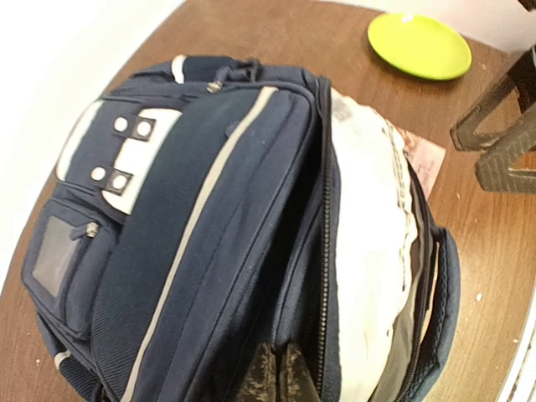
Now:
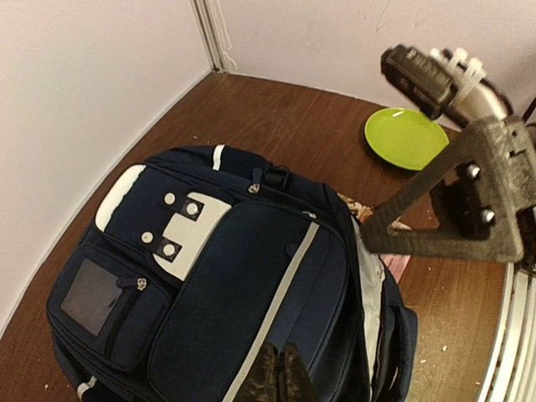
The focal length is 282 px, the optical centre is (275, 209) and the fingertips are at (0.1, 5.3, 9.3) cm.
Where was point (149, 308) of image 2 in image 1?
[97, 256]
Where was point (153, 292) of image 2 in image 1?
[102, 236]
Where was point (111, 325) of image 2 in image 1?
[64, 283]
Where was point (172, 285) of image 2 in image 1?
[119, 222]
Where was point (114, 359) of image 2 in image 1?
[68, 324]
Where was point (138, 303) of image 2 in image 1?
[88, 253]
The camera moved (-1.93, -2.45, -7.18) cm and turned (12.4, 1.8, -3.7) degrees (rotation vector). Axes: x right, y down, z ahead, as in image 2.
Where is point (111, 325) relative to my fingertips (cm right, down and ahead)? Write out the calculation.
Match in image 1: (64, 283)
Lens distortion: too large to triangulate
Depth ≈ 26.8 cm
Right of the camera ≈ -18.8 cm
Down from the camera ≈ 13.3 cm
From the fingertips = (right, down, depth) - fingertips = (-18.8, 13.3, 26.8) - (0.1, 5.3, 9.3) = (-18.9, 8.0, 17.5) cm
Between the fingers? no
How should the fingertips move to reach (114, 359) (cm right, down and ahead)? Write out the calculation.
Match in image 1: (68, 324)
Lens distortion: too large to triangulate
Depth ≈ 24.6 cm
Right of the camera ≈ -17.8 cm
Down from the camera ≈ 16.6 cm
From the fingertips = (right, down, depth) - fingertips = (-17.8, 16.6, 24.6) - (0.1, 5.3, 9.3) = (-17.9, 11.3, 15.3) cm
Between the fingers? no
